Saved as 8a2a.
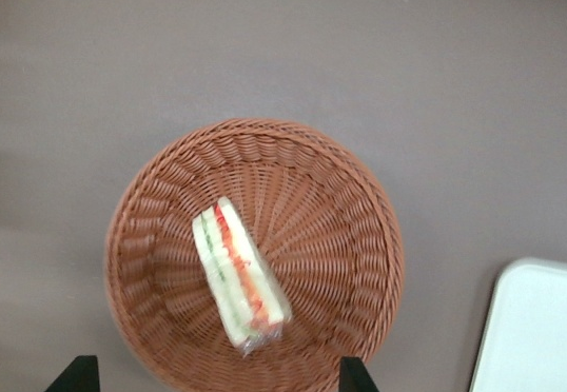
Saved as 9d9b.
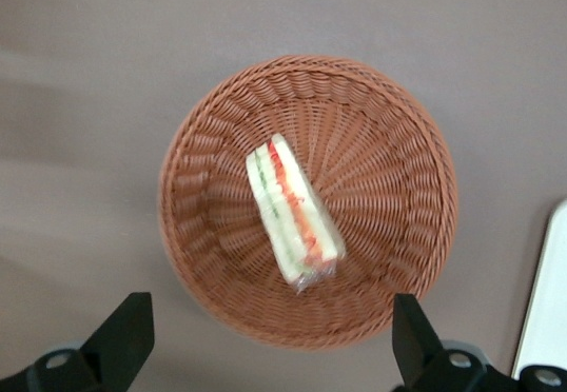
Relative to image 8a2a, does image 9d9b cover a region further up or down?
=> down
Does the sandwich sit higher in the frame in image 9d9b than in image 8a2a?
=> yes
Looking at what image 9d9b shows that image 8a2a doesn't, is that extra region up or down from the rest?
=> down
